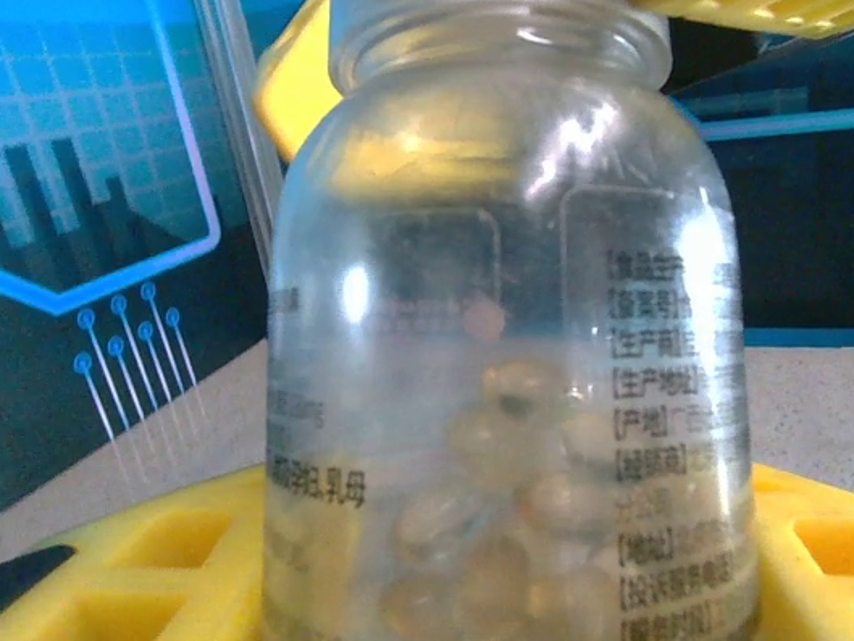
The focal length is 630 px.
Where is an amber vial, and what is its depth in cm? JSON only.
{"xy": [506, 273], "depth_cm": 4.8}
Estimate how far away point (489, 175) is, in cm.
4.9
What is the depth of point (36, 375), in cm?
56.3
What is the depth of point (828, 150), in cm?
59.9
